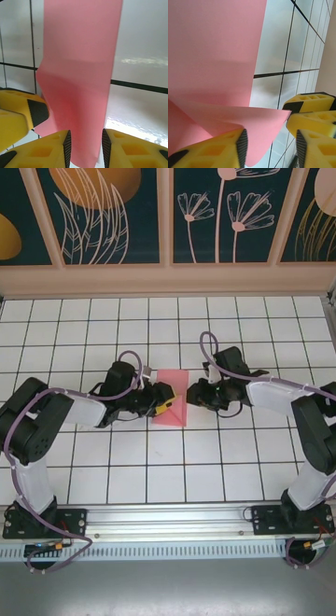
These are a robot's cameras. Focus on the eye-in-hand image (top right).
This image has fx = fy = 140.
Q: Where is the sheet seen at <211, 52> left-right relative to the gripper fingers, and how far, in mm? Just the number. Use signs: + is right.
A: -40
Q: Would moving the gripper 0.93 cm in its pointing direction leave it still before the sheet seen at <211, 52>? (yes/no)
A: Yes.
